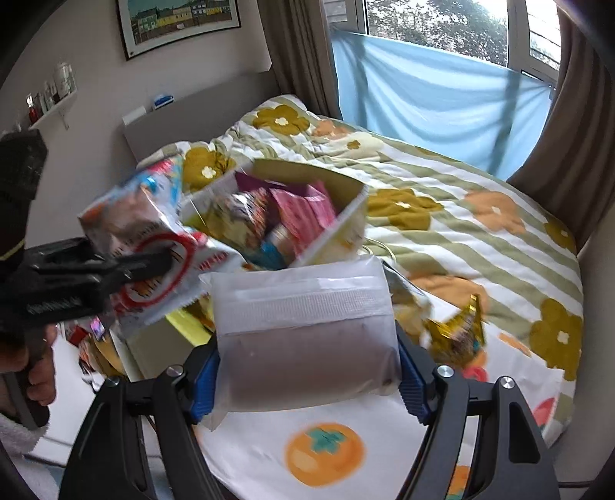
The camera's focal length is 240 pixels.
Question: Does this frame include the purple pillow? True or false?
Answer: False.

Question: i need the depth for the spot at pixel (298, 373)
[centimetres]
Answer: 8.4 cm.

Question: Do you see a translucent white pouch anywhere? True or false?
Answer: True.

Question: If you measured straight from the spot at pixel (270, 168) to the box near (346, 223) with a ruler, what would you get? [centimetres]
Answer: 21.4 cm.

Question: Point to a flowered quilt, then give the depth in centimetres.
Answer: (461, 215), 68.0 cm

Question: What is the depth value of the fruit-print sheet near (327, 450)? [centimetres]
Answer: 21.7 cm.

